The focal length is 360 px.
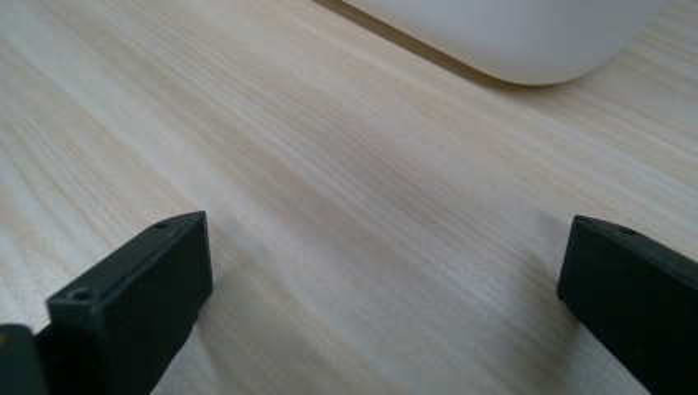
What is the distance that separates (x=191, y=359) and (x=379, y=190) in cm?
7.0

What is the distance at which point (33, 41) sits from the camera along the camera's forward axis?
141 mm

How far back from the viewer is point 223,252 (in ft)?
0.343

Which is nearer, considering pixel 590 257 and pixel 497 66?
pixel 590 257

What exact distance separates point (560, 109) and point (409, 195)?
0.215ft

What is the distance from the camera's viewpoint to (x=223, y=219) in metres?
0.109

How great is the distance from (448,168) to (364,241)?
0.037 m

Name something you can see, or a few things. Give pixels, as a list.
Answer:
- bin (529, 40)

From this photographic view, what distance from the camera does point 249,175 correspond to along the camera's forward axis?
0.115 metres

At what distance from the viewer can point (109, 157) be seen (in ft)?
0.389

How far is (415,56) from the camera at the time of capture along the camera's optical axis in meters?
0.137

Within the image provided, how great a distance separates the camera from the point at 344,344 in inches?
3.68

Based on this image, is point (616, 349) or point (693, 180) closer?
point (616, 349)

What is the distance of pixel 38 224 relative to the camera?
10.8 cm

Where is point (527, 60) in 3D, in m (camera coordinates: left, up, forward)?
(-0.060, 0.046, 0.118)

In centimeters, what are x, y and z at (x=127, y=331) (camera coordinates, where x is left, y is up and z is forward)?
(3.3, -2.0, 5.3)

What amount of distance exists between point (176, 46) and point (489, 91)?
121 mm

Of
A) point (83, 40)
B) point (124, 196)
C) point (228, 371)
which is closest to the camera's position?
point (228, 371)
